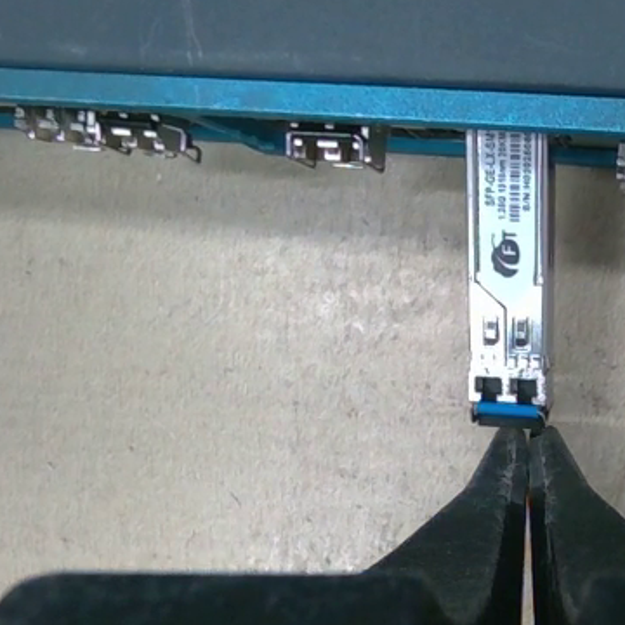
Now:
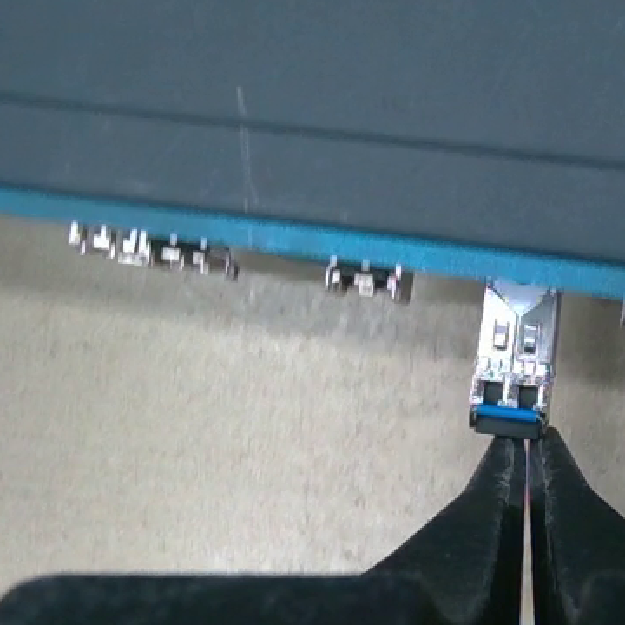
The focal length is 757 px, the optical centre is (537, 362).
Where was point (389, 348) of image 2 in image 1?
[375, 242]
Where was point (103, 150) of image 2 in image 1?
[36, 12]
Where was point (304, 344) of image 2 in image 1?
[286, 245]
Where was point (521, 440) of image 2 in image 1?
on the gripper
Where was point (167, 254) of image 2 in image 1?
[117, 130]
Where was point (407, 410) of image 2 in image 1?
[397, 311]
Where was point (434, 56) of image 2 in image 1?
out of view
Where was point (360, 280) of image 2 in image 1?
[324, 144]
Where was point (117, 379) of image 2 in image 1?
[94, 295]
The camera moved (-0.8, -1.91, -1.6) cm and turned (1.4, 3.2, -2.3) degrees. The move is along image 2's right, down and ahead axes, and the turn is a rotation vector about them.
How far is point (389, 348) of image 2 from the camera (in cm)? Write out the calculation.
Match in image 1: (375, 242)
Lens distortion: small
With the camera's turn undone = (375, 242) rotated by (-1.4, -3.2, 2.3) degrees = (336, 252)
Shift in y = 252 - 348 = -96 px
Pixels from centre = 252 - 362 = -110 px
Depth = (focal length · move down - pixels from centre · move ahead) / shift = (757 · (-1.91) - (-110) · (-1.6)) / (-96) = (-1445.87 - 176) / (-96) = -1621.87 / (-96) = 16.9 cm
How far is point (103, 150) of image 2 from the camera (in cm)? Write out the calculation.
Match in image 1: (36, 12)
Lens distortion: too large to triangulate
Depth by eye ≈ 13.3 cm
